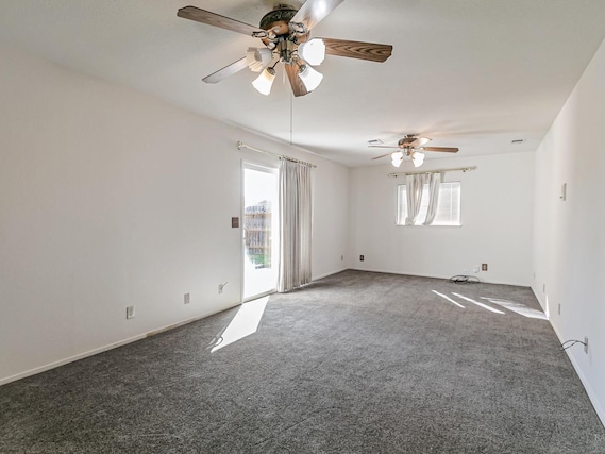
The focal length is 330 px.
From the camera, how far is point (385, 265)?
749cm

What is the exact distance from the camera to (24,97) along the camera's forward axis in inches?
96.7

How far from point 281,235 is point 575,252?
3.60m

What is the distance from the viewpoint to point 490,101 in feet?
11.5

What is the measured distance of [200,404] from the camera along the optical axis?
2.16 metres

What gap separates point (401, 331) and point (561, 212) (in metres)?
2.03

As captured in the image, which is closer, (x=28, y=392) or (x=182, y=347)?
(x=28, y=392)

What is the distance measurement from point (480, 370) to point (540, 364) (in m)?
0.59

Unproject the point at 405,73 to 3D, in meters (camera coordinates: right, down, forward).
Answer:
(0.88, -1.31, 2.85)

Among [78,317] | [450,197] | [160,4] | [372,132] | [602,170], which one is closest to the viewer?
[160,4]

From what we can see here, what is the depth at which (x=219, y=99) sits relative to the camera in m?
3.46

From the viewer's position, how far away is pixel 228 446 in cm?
177

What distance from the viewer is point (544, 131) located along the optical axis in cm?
463

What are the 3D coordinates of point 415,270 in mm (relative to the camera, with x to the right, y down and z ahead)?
(2400, 932, 7135)

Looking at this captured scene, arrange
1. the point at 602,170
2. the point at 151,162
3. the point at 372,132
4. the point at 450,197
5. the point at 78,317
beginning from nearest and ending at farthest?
the point at 602,170, the point at 78,317, the point at 151,162, the point at 372,132, the point at 450,197

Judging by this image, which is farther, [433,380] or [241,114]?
[241,114]

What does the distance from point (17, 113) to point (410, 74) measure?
10.3ft

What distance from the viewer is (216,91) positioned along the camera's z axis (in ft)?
10.7

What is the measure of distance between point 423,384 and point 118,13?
324cm

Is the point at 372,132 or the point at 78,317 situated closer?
the point at 78,317

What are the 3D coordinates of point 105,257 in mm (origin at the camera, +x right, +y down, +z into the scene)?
(-1833, 287, 3006)

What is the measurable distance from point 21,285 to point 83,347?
2.48 ft

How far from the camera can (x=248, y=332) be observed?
354 cm
